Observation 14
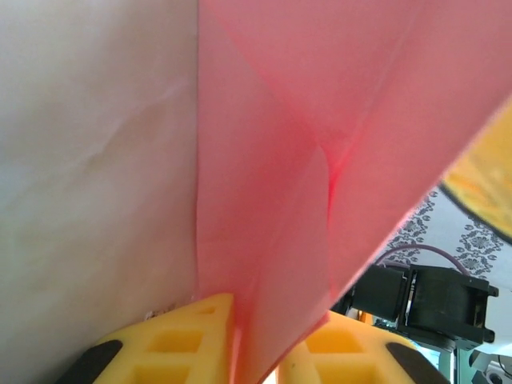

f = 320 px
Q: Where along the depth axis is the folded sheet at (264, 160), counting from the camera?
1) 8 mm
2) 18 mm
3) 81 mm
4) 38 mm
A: 3)
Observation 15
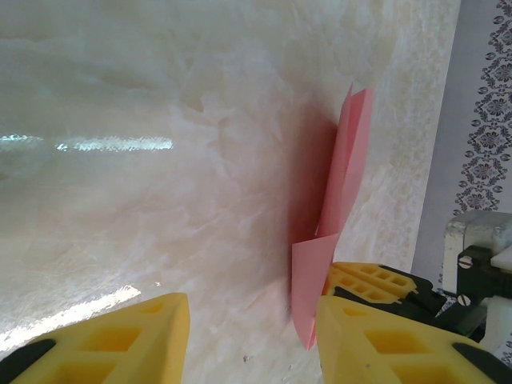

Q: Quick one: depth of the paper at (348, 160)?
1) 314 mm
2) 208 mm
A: 2)
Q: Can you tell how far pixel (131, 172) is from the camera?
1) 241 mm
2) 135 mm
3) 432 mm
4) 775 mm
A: 2)
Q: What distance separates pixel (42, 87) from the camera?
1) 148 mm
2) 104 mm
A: 2)
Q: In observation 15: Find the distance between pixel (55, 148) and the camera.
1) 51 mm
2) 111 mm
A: 2)
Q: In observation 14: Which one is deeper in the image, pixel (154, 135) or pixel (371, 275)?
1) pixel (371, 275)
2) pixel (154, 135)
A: 1)
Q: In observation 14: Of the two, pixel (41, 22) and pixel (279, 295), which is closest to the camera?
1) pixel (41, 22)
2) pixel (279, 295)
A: 1)
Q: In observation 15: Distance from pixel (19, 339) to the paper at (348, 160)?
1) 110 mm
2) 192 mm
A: 2)
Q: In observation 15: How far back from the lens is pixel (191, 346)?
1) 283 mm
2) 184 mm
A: 2)
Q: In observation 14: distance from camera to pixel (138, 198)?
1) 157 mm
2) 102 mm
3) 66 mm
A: 3)
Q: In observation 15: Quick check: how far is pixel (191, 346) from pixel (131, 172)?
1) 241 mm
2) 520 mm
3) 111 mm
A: 3)
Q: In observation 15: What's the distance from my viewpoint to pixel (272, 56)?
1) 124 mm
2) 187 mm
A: 2)
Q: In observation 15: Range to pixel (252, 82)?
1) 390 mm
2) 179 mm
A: 2)
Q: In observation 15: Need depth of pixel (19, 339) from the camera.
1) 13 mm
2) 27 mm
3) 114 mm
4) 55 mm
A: 3)
